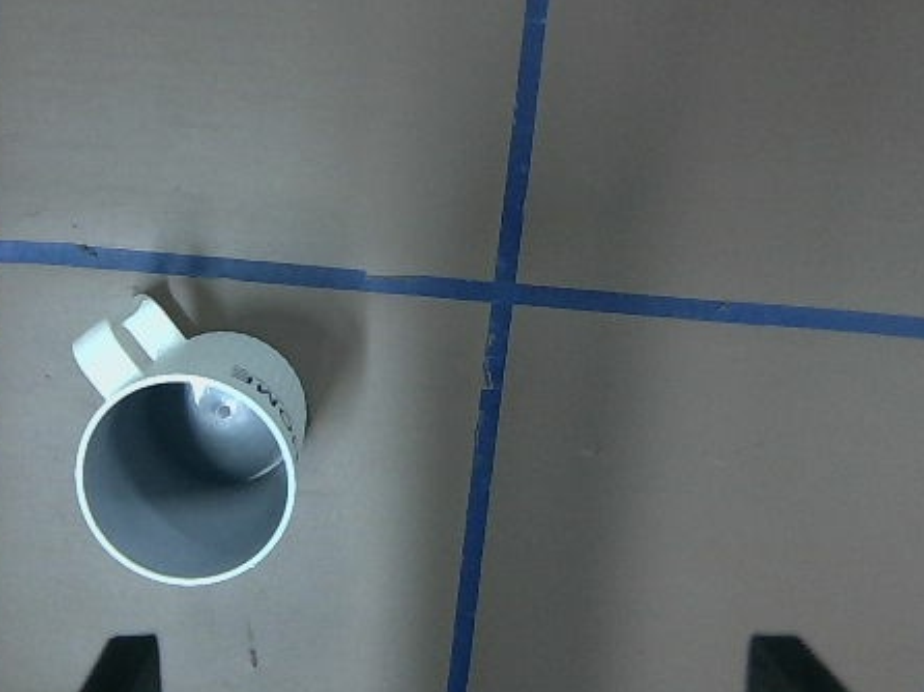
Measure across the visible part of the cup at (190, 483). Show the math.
Actual size ≈ 10.4 cm
Edge pixels: (188, 338), (192, 584)
Apparent size = √((192 − 188)² + (584 − 338)²) = 246 px
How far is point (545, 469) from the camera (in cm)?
45.9
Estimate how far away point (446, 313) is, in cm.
44.6
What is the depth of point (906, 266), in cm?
44.0
